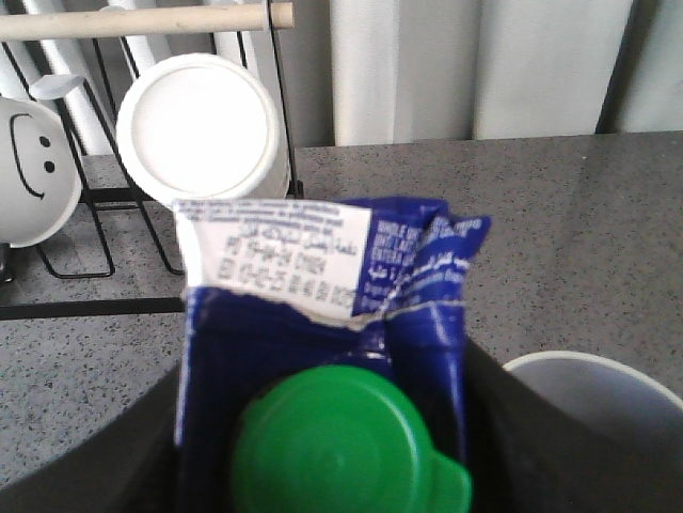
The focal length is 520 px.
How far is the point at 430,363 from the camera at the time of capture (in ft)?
0.289

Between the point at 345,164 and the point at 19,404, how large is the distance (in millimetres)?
312

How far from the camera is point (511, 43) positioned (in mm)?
454

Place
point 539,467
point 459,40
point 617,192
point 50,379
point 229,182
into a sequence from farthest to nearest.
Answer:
point 459,40, point 617,192, point 50,379, point 229,182, point 539,467

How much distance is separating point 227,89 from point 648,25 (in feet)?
1.225

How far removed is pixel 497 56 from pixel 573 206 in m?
0.153

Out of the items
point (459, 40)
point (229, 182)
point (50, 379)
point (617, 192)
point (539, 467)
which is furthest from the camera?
point (459, 40)

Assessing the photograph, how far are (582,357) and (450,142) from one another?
0.323 m

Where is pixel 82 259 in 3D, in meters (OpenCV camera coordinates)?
(-0.193, 0.019, 0.392)

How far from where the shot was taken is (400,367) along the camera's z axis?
0.092 metres

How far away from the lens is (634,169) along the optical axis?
0.441 m

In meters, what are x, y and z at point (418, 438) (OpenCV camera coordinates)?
(0.011, 0.030, 0.078)

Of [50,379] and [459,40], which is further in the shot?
[459,40]

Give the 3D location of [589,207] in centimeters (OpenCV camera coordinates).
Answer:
(19.3, -2.0, 41.1)

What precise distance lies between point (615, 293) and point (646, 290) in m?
0.020

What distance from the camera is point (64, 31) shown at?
0.943ft

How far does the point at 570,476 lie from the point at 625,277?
1.086 feet

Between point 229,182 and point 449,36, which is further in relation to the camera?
point 449,36

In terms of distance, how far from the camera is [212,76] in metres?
0.242

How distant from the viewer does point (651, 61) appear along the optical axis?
1.481 feet

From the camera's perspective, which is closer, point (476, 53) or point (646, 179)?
point (646, 179)

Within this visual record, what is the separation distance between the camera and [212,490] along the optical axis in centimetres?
8.3

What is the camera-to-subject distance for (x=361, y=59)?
450 mm
